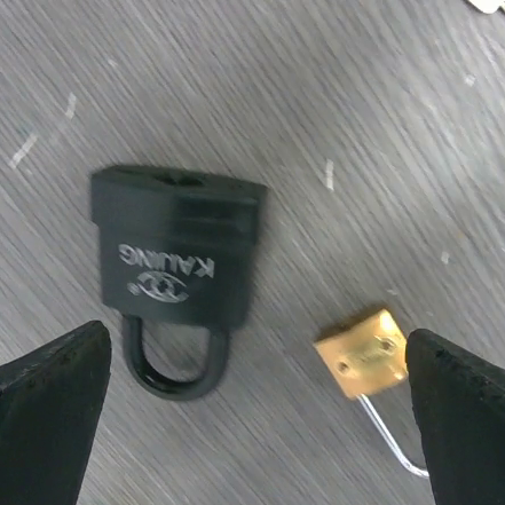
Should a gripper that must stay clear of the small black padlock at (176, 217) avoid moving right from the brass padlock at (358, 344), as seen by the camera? No.
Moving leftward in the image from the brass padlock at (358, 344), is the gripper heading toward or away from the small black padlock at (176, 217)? Toward.
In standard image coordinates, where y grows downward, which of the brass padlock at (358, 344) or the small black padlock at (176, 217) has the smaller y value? The small black padlock.
